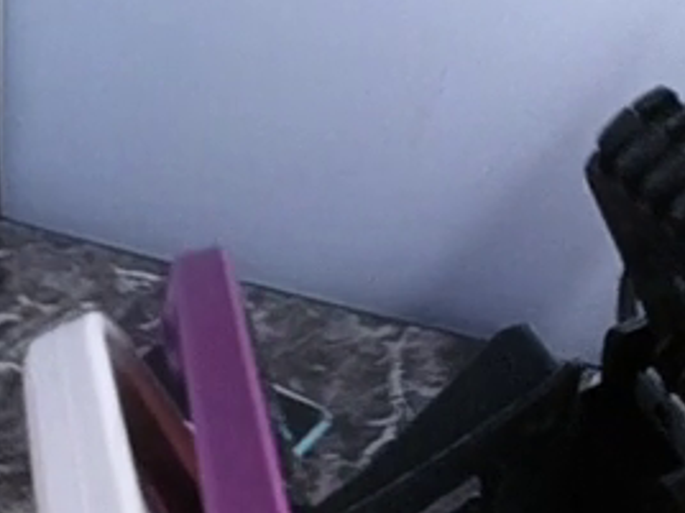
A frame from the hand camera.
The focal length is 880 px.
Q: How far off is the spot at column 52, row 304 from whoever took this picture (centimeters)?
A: 70.3
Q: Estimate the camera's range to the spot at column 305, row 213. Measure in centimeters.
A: 83.0
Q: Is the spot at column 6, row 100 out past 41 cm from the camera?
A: Yes.
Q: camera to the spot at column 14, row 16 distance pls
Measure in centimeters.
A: 84.5
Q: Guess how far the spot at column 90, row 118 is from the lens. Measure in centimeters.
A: 86.3
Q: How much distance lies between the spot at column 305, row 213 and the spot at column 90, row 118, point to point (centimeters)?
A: 24.5
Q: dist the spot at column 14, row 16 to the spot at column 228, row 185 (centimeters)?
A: 29.2
